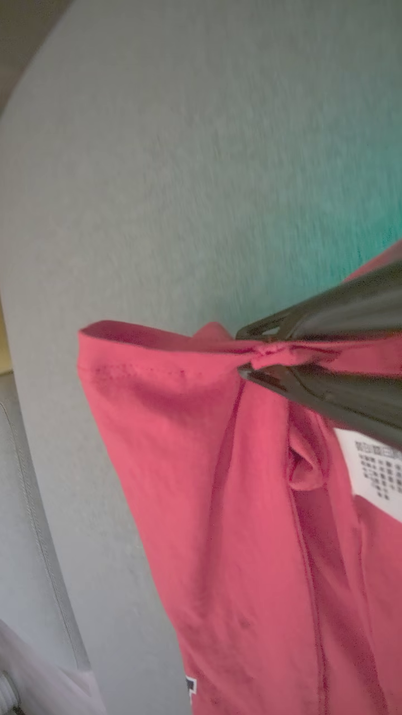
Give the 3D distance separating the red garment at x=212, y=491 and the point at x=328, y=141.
161mm.
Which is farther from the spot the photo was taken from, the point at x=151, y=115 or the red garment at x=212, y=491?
The point at x=151, y=115.
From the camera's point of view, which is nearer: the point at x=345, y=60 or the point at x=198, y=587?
The point at x=345, y=60.
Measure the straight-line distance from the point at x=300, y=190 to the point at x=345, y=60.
52mm.
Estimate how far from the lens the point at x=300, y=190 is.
122mm.
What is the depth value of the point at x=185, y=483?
119mm.
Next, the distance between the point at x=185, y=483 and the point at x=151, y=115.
203mm.
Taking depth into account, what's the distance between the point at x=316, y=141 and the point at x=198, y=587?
217mm.
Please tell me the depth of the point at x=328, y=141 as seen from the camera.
115mm.
